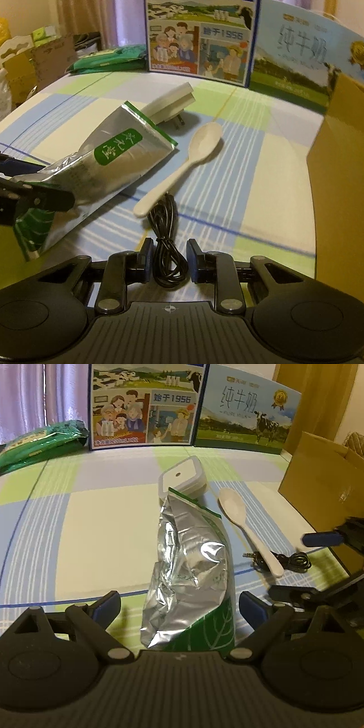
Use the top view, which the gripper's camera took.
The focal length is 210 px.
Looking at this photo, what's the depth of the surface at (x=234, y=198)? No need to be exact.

20cm

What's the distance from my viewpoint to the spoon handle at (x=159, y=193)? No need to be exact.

19cm

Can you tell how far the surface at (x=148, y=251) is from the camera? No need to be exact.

11cm

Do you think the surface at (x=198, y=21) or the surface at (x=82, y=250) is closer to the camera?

the surface at (x=82, y=250)

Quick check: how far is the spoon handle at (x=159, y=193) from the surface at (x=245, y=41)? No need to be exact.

33cm

